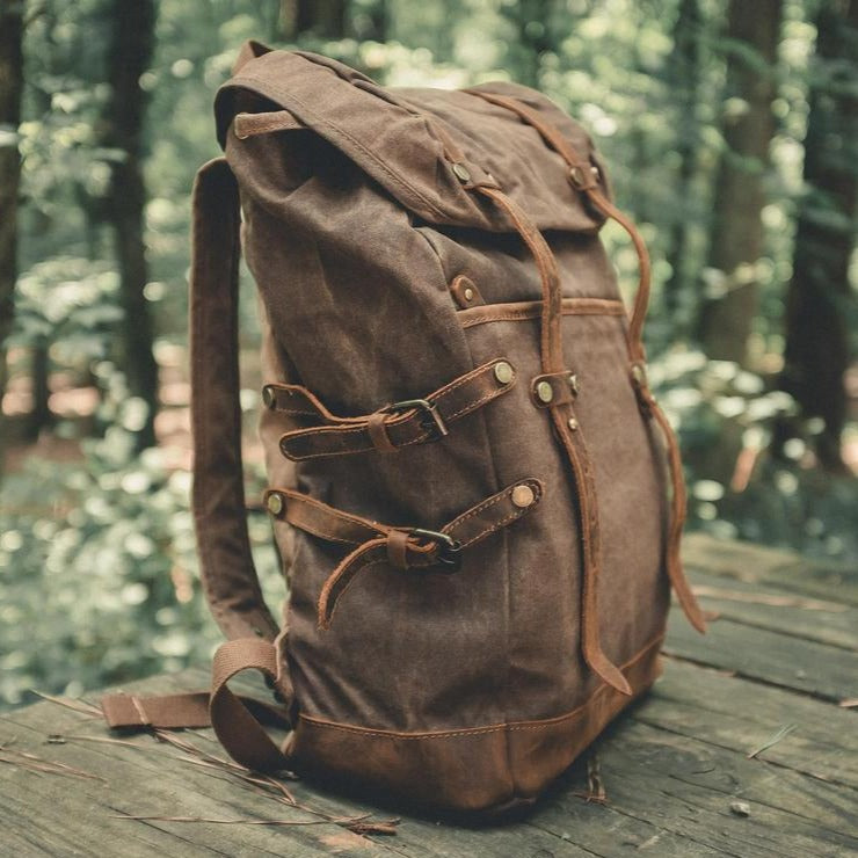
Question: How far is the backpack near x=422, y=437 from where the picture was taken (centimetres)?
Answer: 94.9 cm.

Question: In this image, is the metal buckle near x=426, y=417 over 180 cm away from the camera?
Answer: No.

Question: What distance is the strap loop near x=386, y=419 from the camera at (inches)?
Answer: 37.5 in.

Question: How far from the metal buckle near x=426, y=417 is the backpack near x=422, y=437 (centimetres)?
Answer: 1.2 cm.

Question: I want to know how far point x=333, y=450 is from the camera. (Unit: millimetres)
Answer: 986 mm.

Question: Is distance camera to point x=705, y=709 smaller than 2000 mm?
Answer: Yes.

